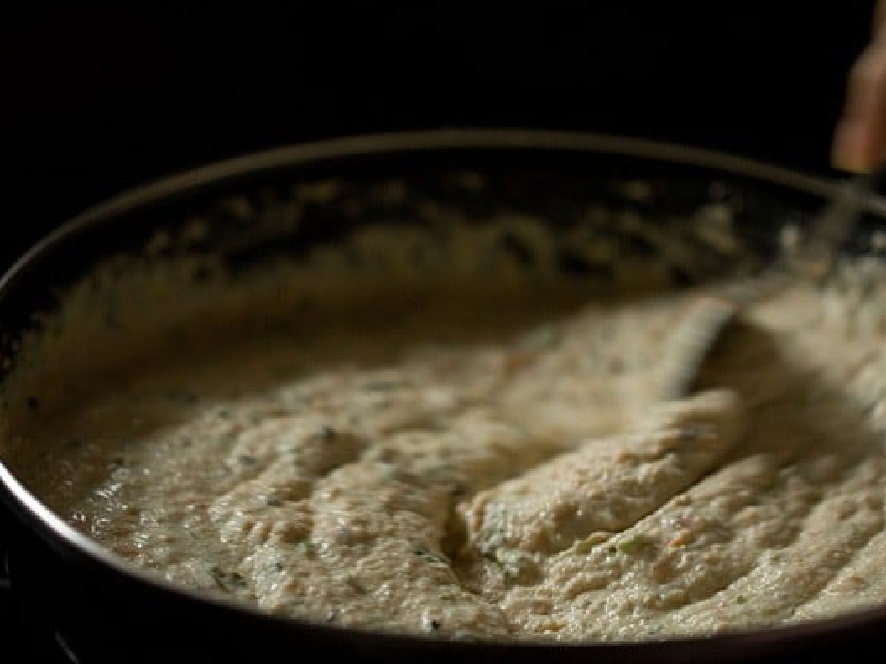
[request] Estimate the distance from the camera to the metal spoon at x=760, y=287. Give it in millimetres. Roughly is fine. Number only.
[reply] 520
